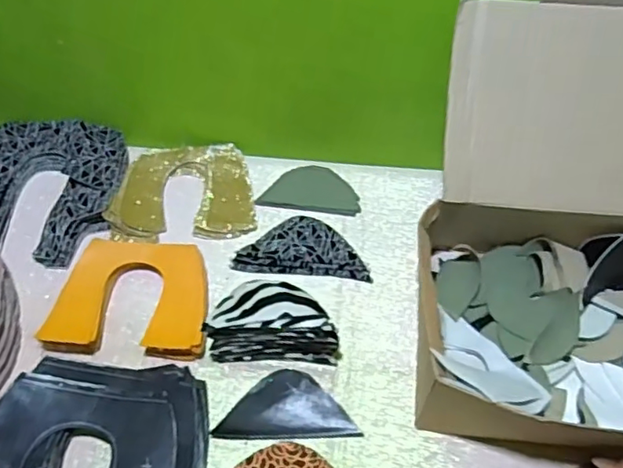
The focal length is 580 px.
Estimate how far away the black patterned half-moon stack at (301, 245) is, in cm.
65.5
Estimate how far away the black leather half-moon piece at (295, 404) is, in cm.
54.9
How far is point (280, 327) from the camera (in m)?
0.537
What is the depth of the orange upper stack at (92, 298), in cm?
60.1
